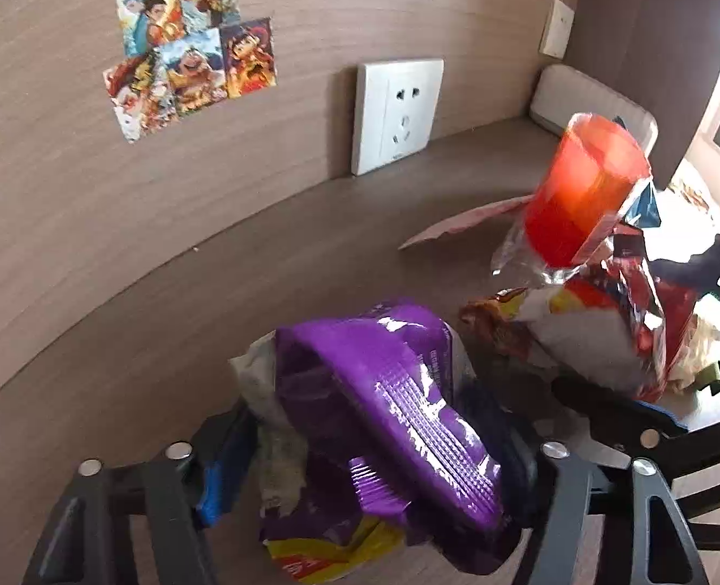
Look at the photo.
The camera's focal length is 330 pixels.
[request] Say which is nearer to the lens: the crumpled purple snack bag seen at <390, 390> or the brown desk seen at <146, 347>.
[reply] crumpled purple snack bag
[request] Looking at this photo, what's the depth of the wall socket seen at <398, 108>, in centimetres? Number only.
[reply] 21.3
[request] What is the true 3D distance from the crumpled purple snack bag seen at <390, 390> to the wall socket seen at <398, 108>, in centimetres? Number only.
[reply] 20.9
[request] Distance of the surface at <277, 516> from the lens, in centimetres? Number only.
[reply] 7.8
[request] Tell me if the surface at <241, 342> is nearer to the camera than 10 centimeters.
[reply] No
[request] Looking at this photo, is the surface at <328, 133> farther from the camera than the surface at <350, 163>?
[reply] No
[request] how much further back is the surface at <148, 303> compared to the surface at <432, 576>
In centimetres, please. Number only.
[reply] 6.9
